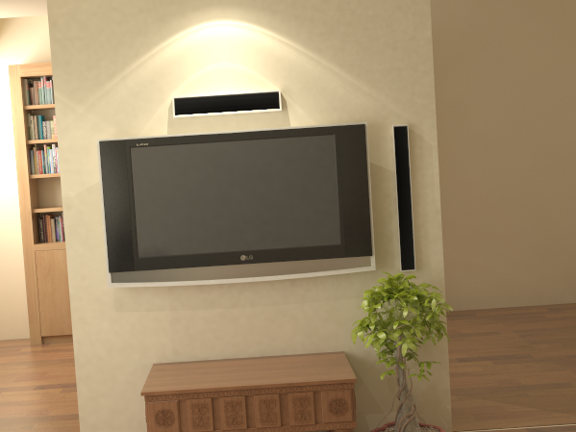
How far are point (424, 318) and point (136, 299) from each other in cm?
150

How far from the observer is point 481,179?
306 inches

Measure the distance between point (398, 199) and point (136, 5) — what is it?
1687mm

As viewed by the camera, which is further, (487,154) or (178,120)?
(487,154)

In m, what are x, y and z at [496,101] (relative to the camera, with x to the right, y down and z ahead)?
(1.87, -1.03, 7.73)

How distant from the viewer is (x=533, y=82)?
774 cm

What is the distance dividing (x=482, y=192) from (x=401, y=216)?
3.54 meters

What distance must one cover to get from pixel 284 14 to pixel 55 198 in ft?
12.9

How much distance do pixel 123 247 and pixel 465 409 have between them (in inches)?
87.5

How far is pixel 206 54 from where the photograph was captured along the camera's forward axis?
4.38 m

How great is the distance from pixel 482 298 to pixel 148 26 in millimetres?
4641

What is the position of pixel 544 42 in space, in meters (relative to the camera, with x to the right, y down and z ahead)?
(2.29, -1.55, 7.71)

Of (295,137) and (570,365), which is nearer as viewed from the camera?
(295,137)

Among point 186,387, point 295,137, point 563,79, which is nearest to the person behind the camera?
point 186,387

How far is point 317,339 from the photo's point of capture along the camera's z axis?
4.53m

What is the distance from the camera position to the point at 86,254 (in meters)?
4.43

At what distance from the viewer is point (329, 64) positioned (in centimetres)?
441

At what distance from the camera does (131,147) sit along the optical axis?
428cm

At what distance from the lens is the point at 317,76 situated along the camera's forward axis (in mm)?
4416

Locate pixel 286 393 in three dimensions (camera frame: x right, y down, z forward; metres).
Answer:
(-0.01, 0.83, 4.01)

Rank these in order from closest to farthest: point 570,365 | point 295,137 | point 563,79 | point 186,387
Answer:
1. point 186,387
2. point 295,137
3. point 570,365
4. point 563,79

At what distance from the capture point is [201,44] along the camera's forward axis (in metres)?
4.37
